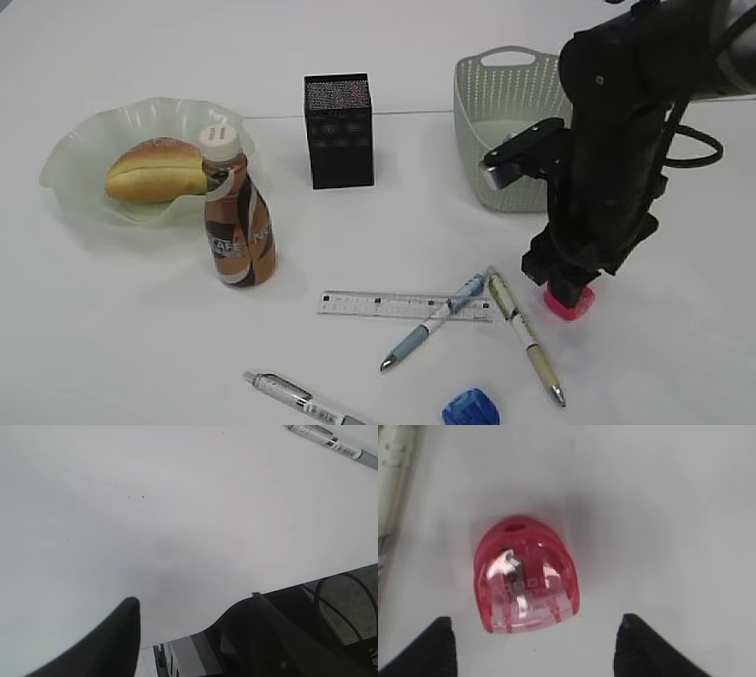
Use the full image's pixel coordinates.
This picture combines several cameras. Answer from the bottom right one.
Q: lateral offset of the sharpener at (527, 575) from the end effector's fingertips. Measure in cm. Best guess: 0.2 centimeters left.
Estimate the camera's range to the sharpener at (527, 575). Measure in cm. It's 13.5 centimeters away.
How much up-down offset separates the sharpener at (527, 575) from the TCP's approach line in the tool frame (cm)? Jog 0.8 centimeters up.
